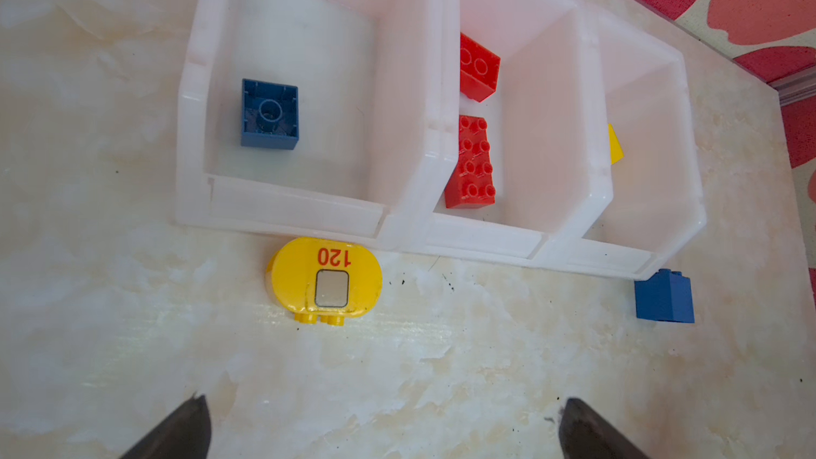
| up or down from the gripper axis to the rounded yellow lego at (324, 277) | Down. |
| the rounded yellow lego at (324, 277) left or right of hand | Left. |
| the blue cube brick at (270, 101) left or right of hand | Left. |
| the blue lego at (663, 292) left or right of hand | Right. |
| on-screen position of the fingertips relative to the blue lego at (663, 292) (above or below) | Below. |
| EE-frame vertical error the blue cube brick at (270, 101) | 1.7in up. |
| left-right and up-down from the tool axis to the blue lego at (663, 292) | 10.1in right, 4.9in down. |
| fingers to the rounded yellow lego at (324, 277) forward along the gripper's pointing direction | 4.0in. |
